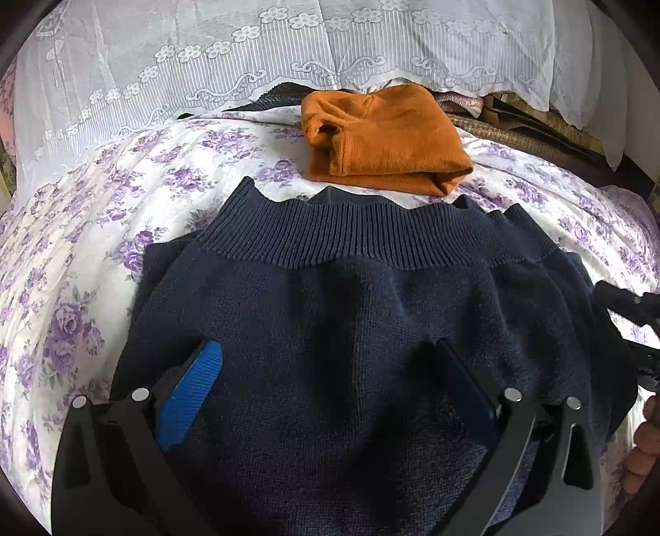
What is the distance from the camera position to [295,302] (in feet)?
0.425

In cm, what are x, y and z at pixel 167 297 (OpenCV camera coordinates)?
(-8.7, 1.5, 11.8)

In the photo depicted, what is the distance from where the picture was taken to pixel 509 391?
6.3 centimetres

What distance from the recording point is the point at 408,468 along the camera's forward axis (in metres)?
0.075

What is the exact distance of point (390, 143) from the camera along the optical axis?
0.204 metres

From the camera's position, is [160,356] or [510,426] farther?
[160,356]

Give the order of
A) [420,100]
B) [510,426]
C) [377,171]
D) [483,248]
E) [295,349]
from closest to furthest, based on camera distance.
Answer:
[510,426], [295,349], [483,248], [377,171], [420,100]

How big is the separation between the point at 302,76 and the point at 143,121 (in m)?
0.380

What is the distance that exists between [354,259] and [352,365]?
6.0 centimetres

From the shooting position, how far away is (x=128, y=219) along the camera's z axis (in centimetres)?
17.9

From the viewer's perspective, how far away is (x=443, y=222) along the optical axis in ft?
0.527

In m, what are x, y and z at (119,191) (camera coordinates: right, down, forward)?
(-0.226, -0.087, 0.197)

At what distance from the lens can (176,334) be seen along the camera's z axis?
0.355 ft

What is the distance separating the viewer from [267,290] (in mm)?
133

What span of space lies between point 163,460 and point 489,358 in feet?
0.448

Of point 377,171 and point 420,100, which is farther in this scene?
point 420,100

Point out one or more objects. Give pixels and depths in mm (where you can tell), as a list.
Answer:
- white lace cover (206, 62)
- folded orange garment (383, 140): 207 mm
- flowered bedsheet (82, 247)
- navy knit garment (350, 297): 123 mm
